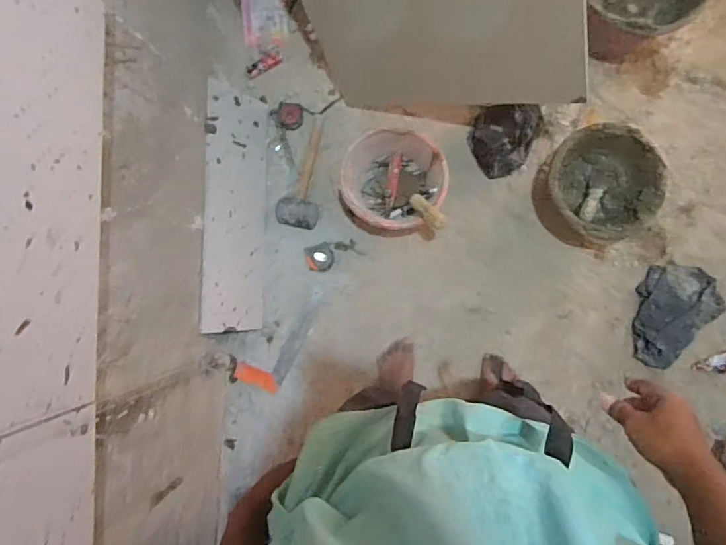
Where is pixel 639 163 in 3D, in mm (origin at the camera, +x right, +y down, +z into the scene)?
(632, -250, 1153)

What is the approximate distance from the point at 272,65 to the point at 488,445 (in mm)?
1281

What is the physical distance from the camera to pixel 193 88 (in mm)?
1117

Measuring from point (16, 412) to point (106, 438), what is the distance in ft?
0.772

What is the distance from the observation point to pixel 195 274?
1152 millimetres

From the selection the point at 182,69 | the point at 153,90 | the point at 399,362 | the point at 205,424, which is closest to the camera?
the point at 153,90

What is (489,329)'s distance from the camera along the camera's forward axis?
1316mm

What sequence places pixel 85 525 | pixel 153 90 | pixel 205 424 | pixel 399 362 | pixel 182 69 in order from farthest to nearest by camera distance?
pixel 399 362
pixel 205 424
pixel 182 69
pixel 153 90
pixel 85 525

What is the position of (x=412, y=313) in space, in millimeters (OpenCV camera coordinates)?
(133, 110, 1343)

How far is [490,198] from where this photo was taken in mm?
1334

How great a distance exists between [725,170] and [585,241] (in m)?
0.399

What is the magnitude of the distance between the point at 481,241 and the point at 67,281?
3.246 ft

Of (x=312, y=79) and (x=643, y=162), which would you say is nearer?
(x=643, y=162)

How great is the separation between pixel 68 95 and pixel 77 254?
217 millimetres

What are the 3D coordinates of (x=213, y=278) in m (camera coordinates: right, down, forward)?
(-0.358, 0.015, 1.210)

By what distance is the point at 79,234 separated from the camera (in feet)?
2.363

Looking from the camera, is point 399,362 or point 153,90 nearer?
point 153,90

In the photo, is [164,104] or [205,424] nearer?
[164,104]

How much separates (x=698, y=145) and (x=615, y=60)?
1.001 feet

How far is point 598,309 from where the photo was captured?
1.282 metres

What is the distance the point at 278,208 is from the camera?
129.9cm

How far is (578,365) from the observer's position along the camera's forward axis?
1.322m

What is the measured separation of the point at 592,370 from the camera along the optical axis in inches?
51.80
